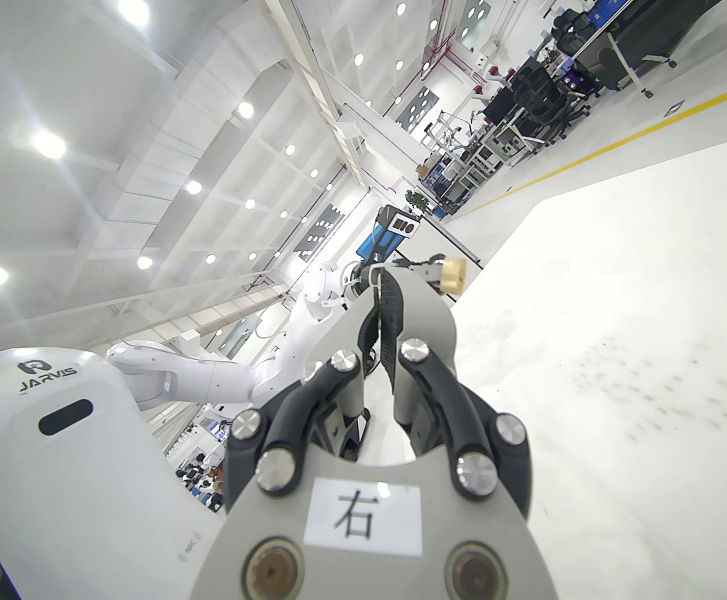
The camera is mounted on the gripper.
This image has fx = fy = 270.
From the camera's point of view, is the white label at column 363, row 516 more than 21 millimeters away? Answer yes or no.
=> yes
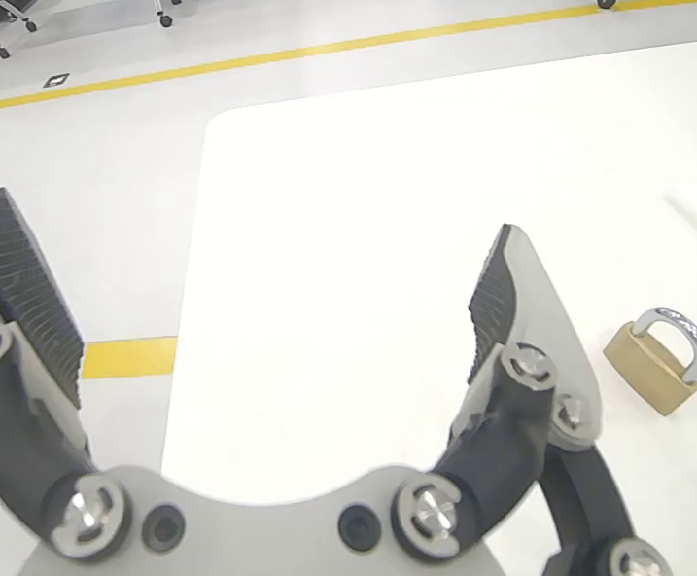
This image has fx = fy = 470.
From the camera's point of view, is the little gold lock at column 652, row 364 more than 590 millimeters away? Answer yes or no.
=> no
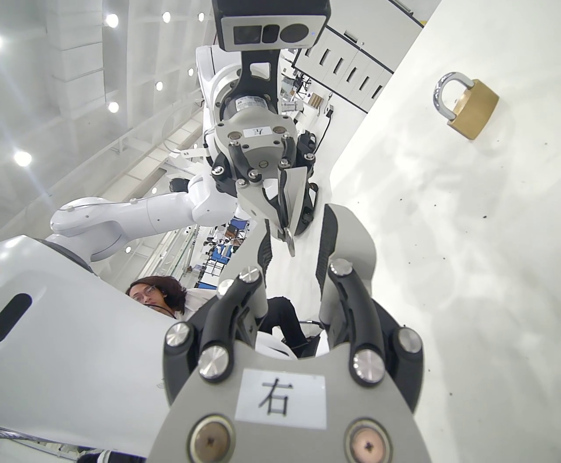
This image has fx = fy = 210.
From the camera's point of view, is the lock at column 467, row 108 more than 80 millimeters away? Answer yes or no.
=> yes
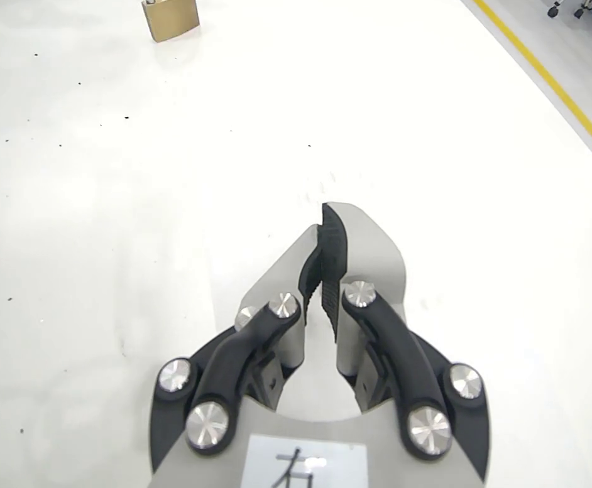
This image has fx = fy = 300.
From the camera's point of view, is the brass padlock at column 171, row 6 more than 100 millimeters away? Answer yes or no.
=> yes
